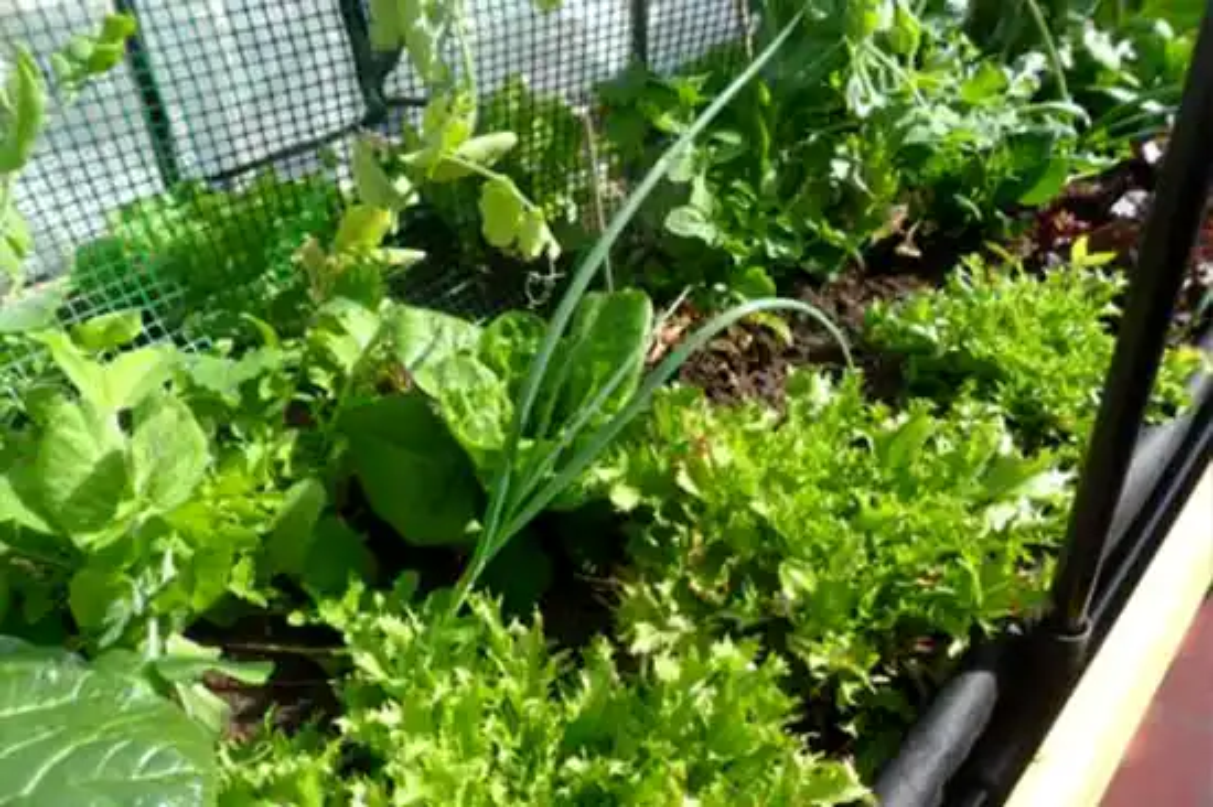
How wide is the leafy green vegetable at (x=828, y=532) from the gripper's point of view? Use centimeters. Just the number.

22.1

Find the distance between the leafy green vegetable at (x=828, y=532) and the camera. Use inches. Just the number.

37.6

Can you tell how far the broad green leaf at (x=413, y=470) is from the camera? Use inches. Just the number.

39.0

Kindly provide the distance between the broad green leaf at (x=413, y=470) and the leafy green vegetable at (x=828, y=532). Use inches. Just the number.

8.8

